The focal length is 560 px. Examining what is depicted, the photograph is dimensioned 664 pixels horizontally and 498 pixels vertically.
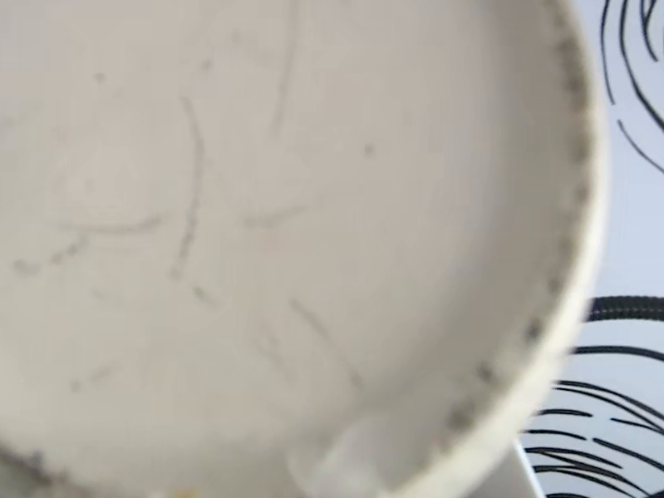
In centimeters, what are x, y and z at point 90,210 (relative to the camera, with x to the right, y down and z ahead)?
(-2.2, -0.3, 4.6)

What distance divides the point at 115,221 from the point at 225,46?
1.8 cm

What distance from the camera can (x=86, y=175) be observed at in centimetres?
4.7

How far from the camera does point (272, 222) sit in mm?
49

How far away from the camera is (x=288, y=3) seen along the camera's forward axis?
0.171 ft

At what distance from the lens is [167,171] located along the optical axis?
0.158 feet

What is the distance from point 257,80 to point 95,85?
15 mm

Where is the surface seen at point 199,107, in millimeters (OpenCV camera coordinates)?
(-12, -12, 49)

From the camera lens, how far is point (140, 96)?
0.158 ft

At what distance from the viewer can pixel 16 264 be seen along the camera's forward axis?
0.147 ft

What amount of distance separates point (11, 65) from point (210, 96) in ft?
0.062

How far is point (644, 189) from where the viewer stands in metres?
0.559

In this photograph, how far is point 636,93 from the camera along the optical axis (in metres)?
0.554

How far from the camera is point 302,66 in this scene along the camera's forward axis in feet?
0.168

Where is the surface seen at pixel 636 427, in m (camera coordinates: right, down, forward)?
(0.257, 0.147, 0.579)
